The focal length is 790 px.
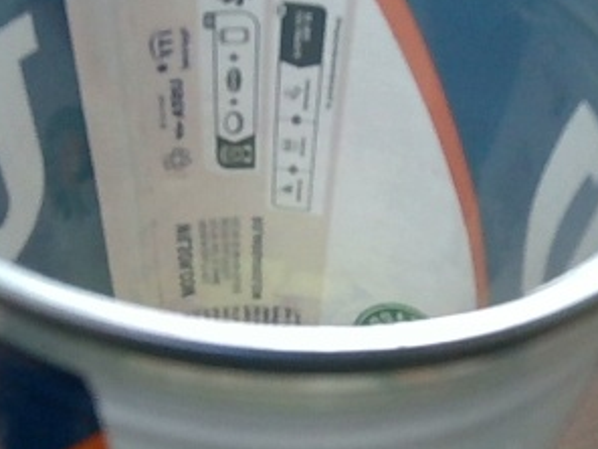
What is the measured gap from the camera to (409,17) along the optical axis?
0.122 m

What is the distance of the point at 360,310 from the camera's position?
0.157m

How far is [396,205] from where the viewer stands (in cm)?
14.0

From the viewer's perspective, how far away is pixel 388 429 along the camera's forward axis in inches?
2.54

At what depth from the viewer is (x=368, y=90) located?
0.428 feet

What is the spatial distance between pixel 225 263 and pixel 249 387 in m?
0.094

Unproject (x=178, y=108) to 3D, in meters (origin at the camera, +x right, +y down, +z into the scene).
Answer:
(-0.020, -0.019, 0.131)

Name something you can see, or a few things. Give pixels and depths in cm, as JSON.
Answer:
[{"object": "can", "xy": [261, 164], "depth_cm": 14.1}]

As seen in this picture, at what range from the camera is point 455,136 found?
12.7cm

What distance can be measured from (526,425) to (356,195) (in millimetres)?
72

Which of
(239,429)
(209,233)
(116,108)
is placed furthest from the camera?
(209,233)

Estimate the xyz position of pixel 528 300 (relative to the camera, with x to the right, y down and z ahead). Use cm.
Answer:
(1.9, 0.6, 6.3)

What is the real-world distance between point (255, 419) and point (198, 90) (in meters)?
0.079

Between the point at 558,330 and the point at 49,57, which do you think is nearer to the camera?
the point at 558,330

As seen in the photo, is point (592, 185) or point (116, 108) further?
point (116, 108)

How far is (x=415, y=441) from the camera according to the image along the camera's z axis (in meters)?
0.067

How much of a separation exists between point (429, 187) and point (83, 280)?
6.0 centimetres

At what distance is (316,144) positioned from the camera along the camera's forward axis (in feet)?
0.454
